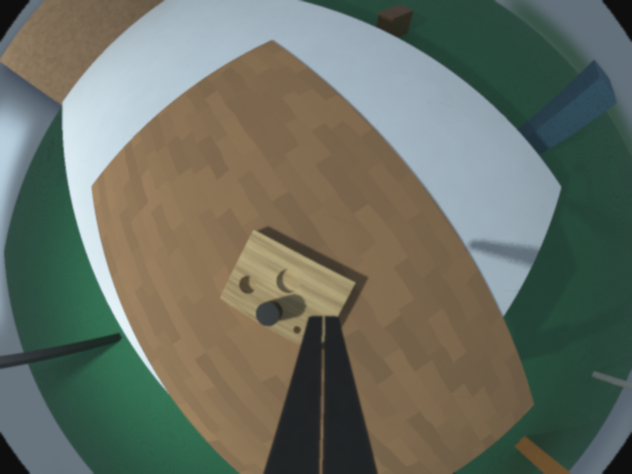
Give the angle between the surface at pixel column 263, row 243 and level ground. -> Approximately 0°.
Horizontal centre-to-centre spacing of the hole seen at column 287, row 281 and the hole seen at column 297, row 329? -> Approximately 4.5 cm.
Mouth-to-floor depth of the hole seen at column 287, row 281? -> Approximately 0.4 cm.
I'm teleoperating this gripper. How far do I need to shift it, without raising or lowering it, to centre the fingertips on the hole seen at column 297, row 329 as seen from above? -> Approximately 3.9 cm.
